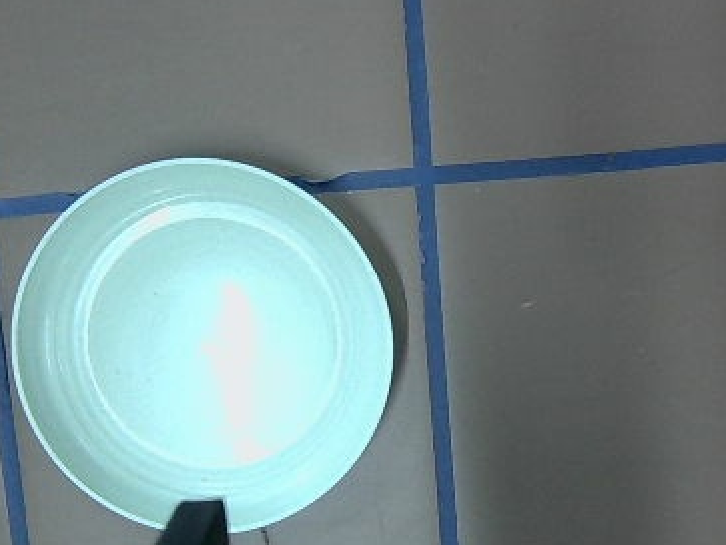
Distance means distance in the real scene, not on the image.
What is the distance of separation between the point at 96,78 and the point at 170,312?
0.422 feet

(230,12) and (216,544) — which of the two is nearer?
(216,544)

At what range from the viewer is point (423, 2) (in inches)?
19.19

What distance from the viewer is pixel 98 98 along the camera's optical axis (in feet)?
1.665

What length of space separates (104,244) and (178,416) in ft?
0.326

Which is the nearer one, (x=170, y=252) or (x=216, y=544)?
(x=216, y=544)

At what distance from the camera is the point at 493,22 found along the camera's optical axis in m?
0.485

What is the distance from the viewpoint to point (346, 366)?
49.7cm

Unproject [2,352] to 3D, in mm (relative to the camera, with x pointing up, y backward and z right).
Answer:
(-44, -525, -195)

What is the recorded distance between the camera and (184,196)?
497 millimetres

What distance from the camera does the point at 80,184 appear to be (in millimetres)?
512

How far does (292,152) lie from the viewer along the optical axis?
0.501 meters

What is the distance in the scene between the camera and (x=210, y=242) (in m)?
0.503

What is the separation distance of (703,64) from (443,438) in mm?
242

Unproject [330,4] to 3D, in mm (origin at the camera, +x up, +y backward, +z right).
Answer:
(139, -492, -17)

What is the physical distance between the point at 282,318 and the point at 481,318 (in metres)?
0.107

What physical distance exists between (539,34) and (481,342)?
16.5 cm

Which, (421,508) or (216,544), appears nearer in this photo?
(216,544)

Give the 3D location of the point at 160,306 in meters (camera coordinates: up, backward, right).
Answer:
(-0.018, -0.509, -0.107)

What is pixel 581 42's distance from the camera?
48.2 centimetres

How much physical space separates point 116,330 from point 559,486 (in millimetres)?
254
